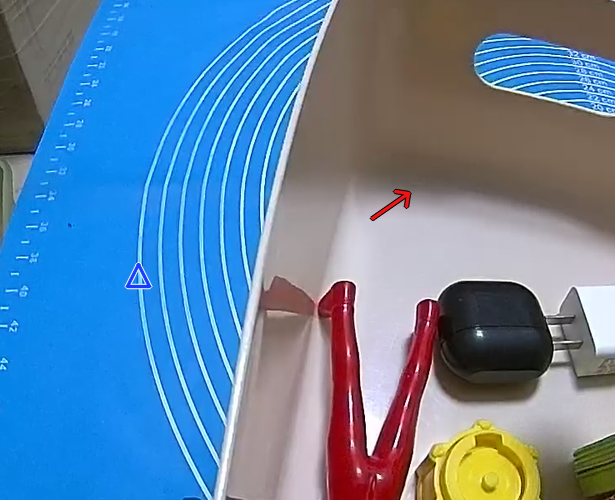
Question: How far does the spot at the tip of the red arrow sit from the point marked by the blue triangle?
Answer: 13.9 cm

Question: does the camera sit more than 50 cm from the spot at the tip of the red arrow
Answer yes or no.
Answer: No

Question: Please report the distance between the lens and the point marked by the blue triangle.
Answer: 28.6 cm

